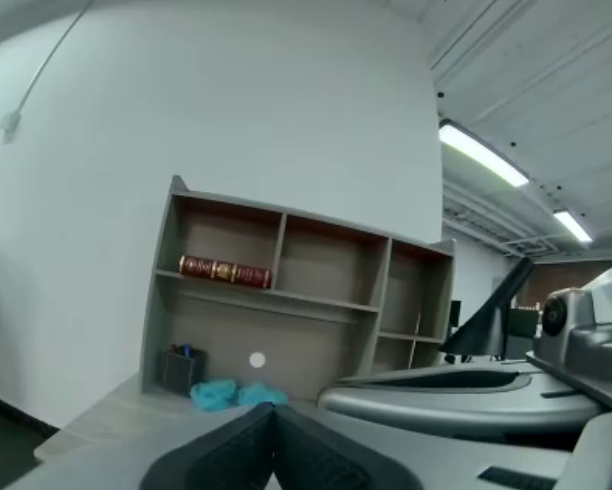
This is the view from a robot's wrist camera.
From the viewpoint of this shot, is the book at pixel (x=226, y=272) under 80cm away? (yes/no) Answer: yes
